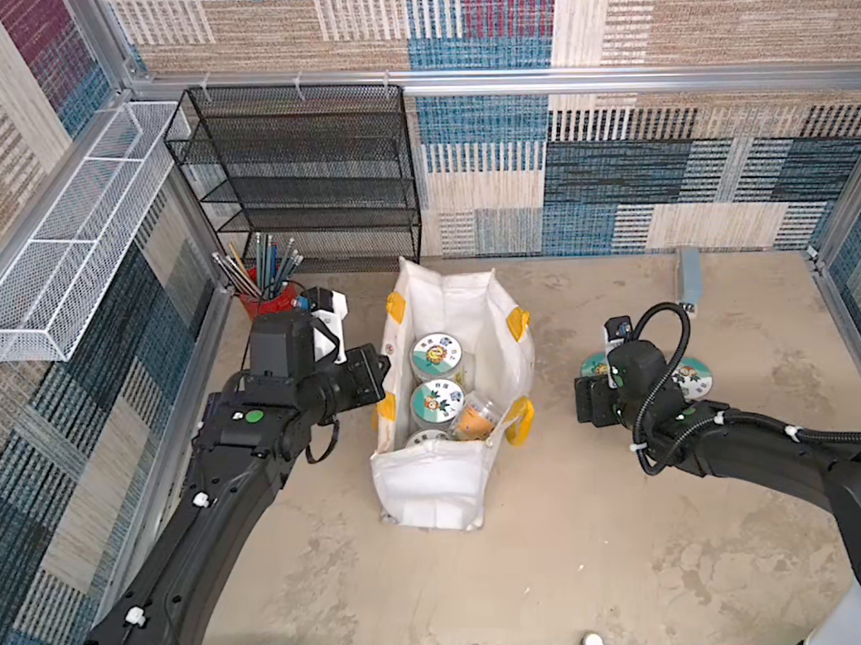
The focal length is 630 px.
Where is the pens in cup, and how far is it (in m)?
(273, 272), 1.066 m
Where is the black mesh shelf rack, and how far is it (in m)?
(260, 159), 1.090 m
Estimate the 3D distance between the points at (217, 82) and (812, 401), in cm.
105.9
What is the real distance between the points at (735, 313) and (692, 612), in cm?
53.8
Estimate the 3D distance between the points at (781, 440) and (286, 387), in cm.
46.9
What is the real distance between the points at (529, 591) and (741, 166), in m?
0.80
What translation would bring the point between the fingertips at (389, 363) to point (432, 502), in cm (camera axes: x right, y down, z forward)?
4.8, 20.1, 7.4
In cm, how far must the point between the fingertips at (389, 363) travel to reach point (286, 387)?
22.0
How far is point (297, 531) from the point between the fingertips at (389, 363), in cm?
30.3
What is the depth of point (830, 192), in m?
1.17
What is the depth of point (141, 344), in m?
1.00
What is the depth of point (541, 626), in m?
0.82
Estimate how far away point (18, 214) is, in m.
0.75
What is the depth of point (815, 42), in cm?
93.9
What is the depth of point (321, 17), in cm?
89.2
